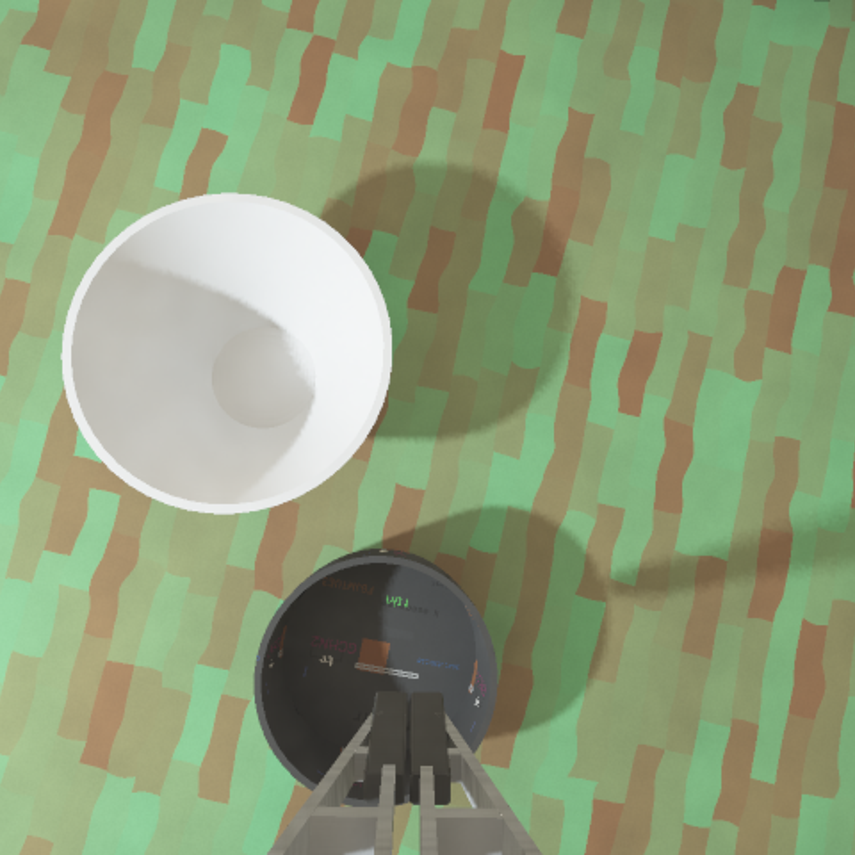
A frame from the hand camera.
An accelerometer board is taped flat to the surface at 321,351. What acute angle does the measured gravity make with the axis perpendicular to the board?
58 deg
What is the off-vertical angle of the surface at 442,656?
90 deg
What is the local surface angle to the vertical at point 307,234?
28 deg
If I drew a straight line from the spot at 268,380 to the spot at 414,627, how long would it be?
10.6 cm
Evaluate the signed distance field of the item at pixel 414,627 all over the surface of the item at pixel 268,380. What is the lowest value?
2.9 cm
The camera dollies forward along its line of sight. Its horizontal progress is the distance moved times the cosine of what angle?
84 deg
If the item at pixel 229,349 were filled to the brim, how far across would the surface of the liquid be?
9.2 cm
